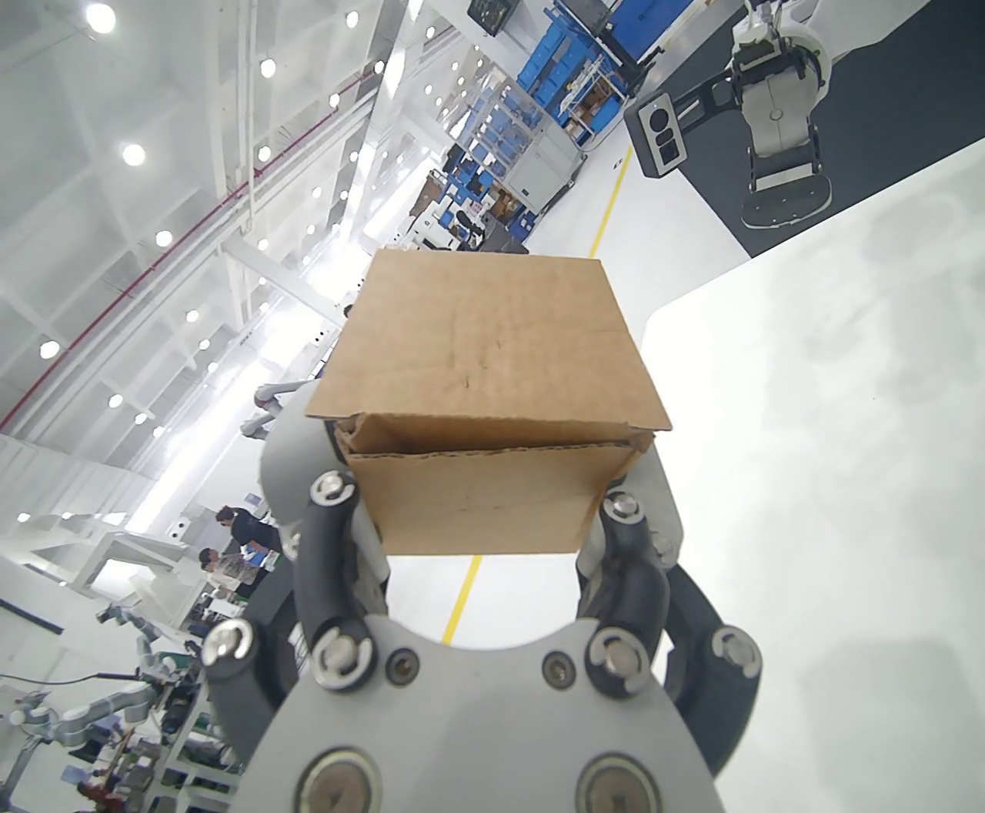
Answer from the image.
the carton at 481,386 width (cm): 8.0
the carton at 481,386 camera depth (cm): 8.5
